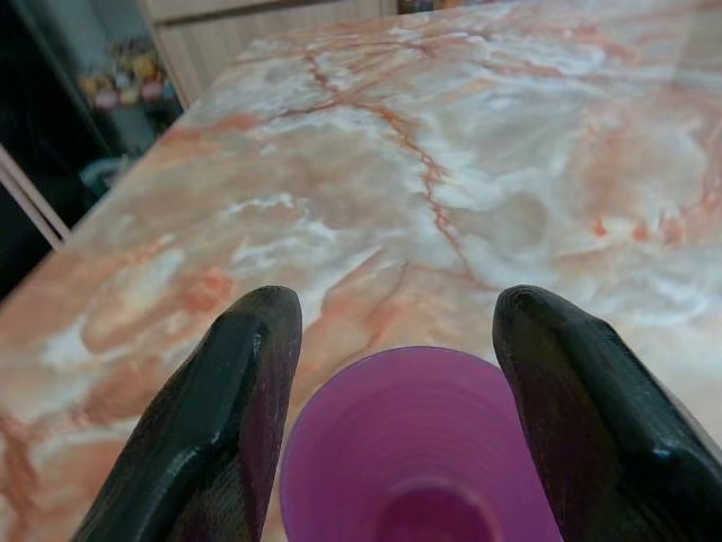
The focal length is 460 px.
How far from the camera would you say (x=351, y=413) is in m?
0.15

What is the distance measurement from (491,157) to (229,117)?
1.059 feet

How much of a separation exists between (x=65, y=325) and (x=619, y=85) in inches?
20.82

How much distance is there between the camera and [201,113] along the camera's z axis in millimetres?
572

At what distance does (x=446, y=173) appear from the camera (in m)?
0.38

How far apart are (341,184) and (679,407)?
34.6 cm

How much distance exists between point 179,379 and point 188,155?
1.542ft

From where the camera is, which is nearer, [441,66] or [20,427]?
[20,427]

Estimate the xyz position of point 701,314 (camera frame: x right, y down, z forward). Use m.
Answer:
(0.177, 0.024, 0.241)

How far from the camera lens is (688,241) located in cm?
28.1

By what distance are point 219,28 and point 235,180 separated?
2.776ft

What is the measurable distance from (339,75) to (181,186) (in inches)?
10.84

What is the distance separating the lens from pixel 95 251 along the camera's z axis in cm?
37.6

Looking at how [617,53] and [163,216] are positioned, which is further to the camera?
[617,53]

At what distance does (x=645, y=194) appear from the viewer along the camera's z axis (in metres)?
0.32

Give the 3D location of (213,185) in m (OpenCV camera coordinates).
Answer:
(-0.142, -0.078, 0.425)

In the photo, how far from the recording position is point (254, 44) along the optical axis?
774 mm

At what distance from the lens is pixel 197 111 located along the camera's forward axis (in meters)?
0.58

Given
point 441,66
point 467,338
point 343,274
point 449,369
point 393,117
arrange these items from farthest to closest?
1. point 441,66
2. point 393,117
3. point 343,274
4. point 467,338
5. point 449,369

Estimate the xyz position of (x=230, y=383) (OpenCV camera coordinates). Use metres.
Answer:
(-0.019, 0.016, 0.064)

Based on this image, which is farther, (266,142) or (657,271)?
(266,142)

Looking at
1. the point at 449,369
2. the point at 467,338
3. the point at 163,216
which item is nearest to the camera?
the point at 449,369

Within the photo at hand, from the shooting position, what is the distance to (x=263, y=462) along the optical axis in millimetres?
72
